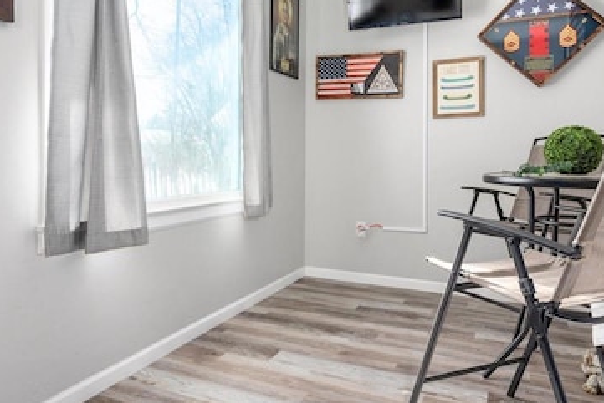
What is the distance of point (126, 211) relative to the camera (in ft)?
6.50

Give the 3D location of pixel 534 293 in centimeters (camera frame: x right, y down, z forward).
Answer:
(60, 24, 147)

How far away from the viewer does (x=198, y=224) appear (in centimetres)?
280

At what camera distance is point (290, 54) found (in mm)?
3836

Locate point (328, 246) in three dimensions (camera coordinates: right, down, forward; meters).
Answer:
(0.20, 0.35, 4.24)

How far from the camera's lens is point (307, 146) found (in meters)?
4.25

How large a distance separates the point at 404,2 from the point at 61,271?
2.90 m

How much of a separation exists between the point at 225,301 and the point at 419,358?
1.13m

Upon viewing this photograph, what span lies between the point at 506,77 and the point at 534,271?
2150mm

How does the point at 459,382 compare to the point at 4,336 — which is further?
the point at 459,382

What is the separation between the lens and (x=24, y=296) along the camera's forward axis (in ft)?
5.68

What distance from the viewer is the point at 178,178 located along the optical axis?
2664mm

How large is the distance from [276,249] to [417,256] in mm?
1032

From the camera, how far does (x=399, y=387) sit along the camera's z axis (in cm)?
226

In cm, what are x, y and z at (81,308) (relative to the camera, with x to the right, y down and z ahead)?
(-85, 41, 199)

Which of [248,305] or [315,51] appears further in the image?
[315,51]

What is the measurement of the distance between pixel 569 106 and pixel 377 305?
176cm

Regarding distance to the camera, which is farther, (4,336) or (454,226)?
(454,226)

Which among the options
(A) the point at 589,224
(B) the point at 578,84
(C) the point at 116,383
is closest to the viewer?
(A) the point at 589,224

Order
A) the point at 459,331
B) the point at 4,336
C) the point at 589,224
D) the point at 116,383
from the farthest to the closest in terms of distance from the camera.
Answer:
1. the point at 459,331
2. the point at 116,383
3. the point at 4,336
4. the point at 589,224

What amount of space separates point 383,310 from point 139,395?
1760 mm

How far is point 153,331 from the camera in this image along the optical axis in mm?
2437

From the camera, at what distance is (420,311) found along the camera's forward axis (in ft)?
11.1
